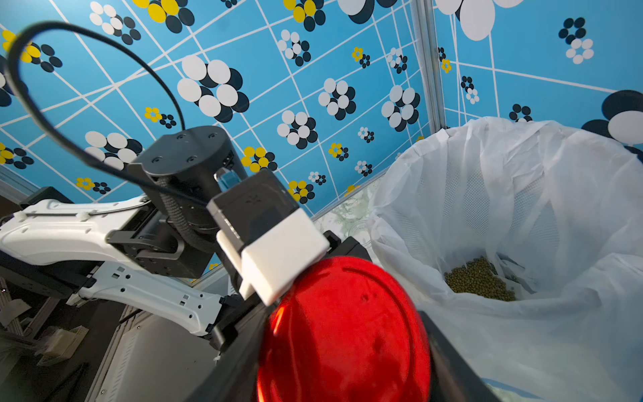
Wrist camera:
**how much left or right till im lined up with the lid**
right 4 millimeters

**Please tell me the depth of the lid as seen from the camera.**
70 millimeters

